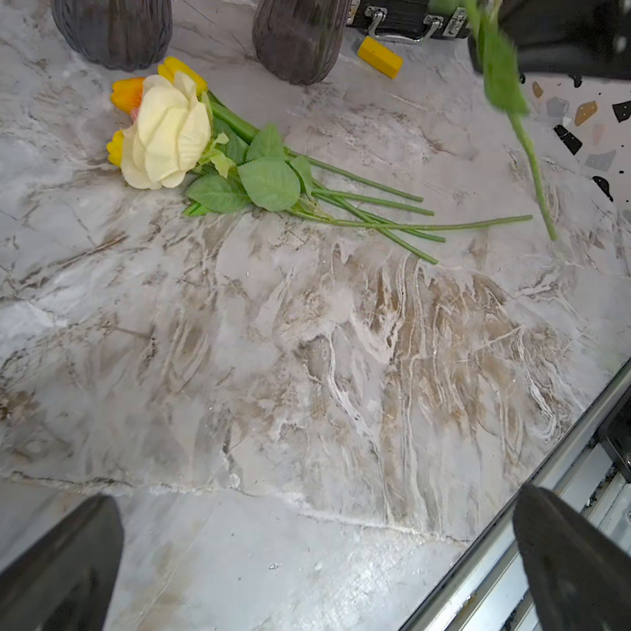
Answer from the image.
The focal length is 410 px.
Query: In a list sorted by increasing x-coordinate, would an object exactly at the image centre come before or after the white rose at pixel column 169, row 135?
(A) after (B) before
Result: (A) after
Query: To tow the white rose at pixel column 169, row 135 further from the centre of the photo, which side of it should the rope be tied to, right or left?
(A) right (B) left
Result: (B) left
